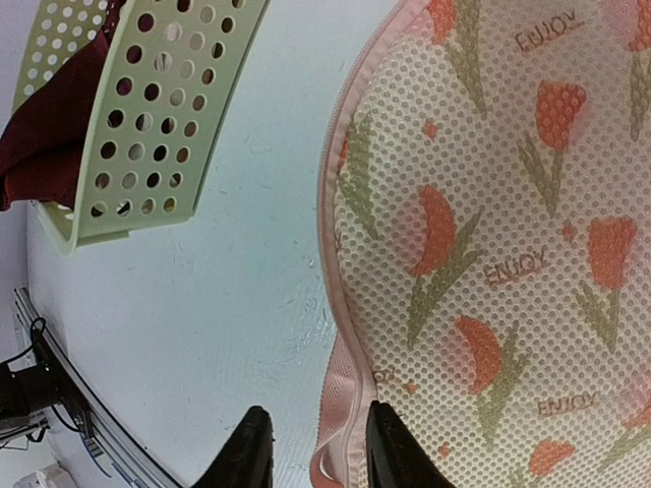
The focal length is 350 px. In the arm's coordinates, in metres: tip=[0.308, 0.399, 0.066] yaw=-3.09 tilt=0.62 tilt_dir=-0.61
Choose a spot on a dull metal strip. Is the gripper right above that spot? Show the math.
Dull metal strip: pixel (129, 458)
Going straight down, the gripper lands at: (369, 370)
Gap right in the image ~ -0.287 m
Gap up in the image ~ -0.205 m
Image right, in the arm's axes = (cos(yaw), sin(yaw)) = (cos(-3.09), sin(-3.09)) = (-0.999, -0.052)
Image up, in the arm's axes = (-sin(yaw), cos(yaw)) = (0.052, -0.999)
Move = gap right * image right + gap up * image up = -0.287 * (-0.999, -0.052) + (-0.205) * (0.052, -0.999) = (0.276, 0.220) m
Target = tip + move = (0.308, 0.399) + (0.276, 0.220) = (0.584, 0.619) m
Length of the move = sqrt(0.276**2 + 0.220**2) = 0.353 m
Lined up (within 0.02 m)? 0.353 >= 0.02, so no
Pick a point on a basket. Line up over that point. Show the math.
Basket: pixel (145, 163)
Going straight down, the gripper lands at: (369, 370)
Gap right in the image ~ -0.108 m
Gap up in the image ~ 0.087 m
Image right, in the arm's axes = (cos(yaw), sin(yaw)) = (cos(-3.09), sin(-3.09)) = (-0.999, -0.052)
Image up, in the arm's axes = (-sin(yaw), cos(yaw)) = (0.052, -0.999)
Move = gap right * image right + gap up * image up = -0.108 * (-0.999, -0.052) + 0.087 * (0.052, -0.999) = (0.112, -0.081) m
Target = tip + move = (0.308, 0.399) + (0.112, -0.081) = (0.420, 0.318) m
Length of the move = sqrt(0.112**2 + (-0.081)**2) = 0.138 m
Already lined up (within 0.02 m)? 0.138 >= 0.02, so no
